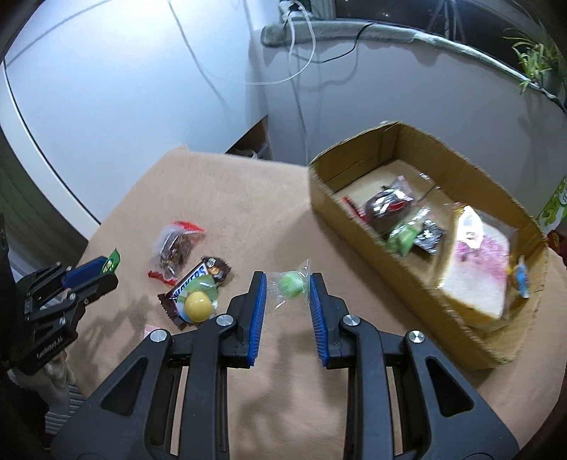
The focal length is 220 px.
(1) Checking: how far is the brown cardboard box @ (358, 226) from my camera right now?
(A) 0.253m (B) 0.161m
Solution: (B) 0.161m
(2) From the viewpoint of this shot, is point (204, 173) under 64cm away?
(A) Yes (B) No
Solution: (A) Yes
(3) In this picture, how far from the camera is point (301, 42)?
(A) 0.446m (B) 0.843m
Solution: (A) 0.446m
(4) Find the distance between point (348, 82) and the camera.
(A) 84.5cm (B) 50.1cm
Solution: (B) 50.1cm
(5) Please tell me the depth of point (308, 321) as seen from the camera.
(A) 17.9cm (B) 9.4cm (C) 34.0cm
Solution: (A) 17.9cm
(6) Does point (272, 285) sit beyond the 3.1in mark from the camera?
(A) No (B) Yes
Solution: (B) Yes
